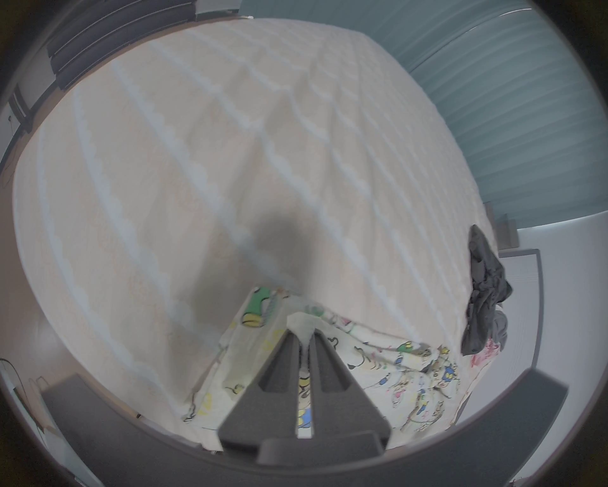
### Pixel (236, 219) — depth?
around 13.3 cm

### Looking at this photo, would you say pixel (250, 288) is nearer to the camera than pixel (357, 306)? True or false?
true

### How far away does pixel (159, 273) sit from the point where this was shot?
around 10.3 cm

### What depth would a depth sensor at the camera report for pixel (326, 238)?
around 17.1 cm

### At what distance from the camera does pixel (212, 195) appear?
around 12.6 cm

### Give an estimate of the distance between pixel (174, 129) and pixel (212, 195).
around 8.6 cm

